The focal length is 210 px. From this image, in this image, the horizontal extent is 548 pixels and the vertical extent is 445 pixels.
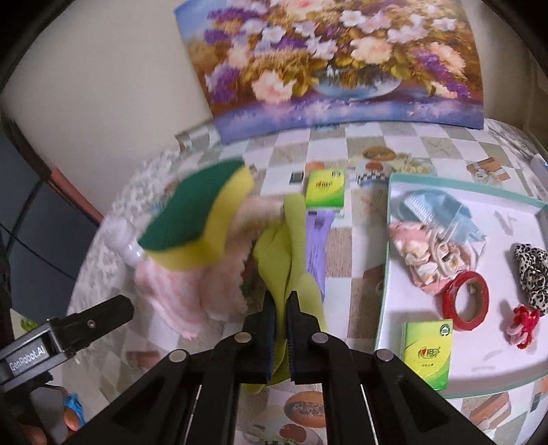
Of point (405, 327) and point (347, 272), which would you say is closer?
point (405, 327)

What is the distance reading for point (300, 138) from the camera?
0.358m

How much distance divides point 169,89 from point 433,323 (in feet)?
2.388

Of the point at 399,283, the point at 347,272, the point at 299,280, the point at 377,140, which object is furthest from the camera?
the point at 377,140

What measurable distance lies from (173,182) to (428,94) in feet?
1.917

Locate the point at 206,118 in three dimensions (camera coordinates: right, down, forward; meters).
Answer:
(-0.200, -0.346, 0.495)

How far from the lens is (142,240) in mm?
138

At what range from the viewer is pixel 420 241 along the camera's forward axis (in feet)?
0.511

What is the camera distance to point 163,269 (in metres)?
0.152

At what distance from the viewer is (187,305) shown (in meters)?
0.162

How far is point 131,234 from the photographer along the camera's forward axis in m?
0.237

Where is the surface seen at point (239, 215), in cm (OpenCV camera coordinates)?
(-3.0, -2.1, 16.6)

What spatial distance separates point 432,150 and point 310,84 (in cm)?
24.5

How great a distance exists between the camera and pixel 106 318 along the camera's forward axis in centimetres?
8.9

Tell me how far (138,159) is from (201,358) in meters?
0.884

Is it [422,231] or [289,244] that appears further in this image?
[422,231]

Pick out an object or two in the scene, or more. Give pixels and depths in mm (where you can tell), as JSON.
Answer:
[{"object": "red tape ring", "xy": [466, 301]}, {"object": "teal-rimmed tray", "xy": [387, 274], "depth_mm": 171}, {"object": "yellow-green cloth", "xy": [291, 246], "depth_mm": 132}, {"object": "purple packet", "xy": [320, 240]}, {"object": "green box", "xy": [426, 353], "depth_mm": 121}, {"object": "pink fluffy cloth", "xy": [192, 291], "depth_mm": 155}]

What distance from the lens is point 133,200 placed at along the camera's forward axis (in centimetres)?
50.4
